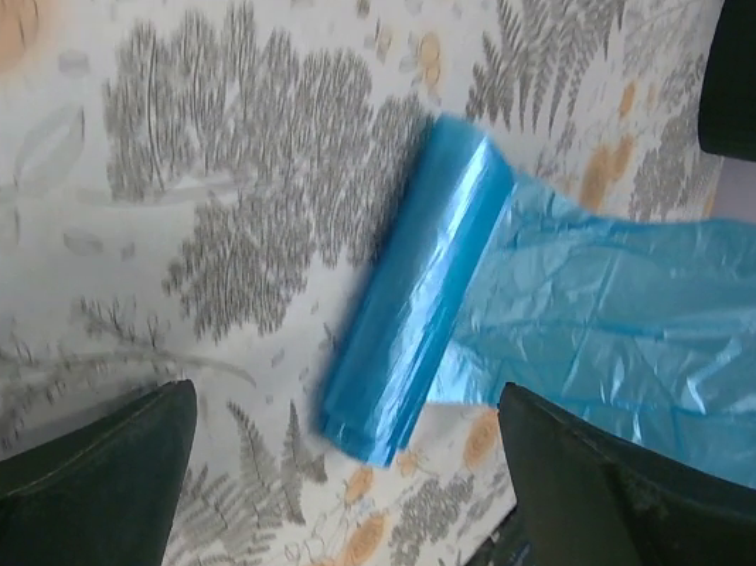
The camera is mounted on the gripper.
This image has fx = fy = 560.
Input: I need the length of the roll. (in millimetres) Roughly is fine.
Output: That's around 127 millimetres.
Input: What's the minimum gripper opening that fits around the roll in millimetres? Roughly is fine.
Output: Around 37 millimetres across.
